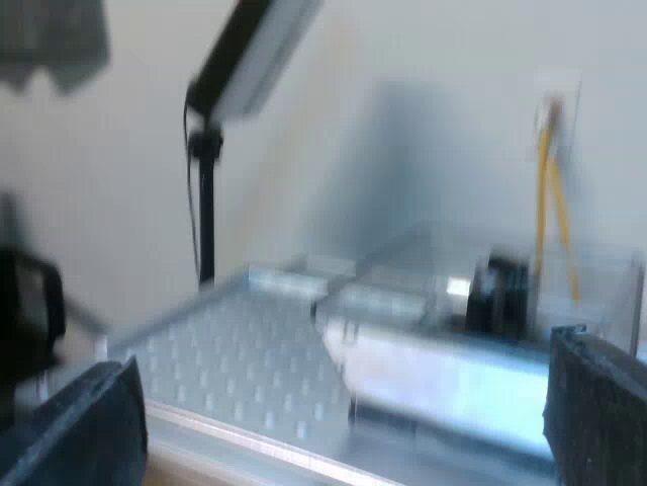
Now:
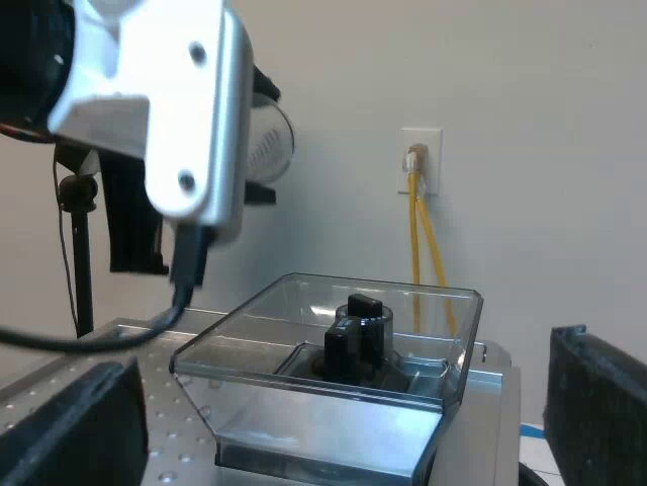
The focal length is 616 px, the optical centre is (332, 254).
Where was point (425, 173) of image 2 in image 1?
[558, 132]
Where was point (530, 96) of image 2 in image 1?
out of view
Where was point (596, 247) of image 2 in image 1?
out of view
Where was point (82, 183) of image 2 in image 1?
[210, 138]
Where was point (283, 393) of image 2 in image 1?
[430, 347]
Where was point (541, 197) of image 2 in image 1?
out of view
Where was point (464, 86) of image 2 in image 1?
[608, 40]
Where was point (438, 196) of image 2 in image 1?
[570, 159]
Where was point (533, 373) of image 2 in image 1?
out of view
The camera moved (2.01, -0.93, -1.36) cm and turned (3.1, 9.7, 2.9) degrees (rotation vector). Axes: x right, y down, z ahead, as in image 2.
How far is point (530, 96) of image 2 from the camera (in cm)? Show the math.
Match in image 1: out of view, so can't triangulate
Estimated depth ~ 107.0 cm
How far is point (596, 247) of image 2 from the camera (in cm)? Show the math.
Match in image 1: out of view, so can't triangulate
Estimated depth ~ 107.6 cm
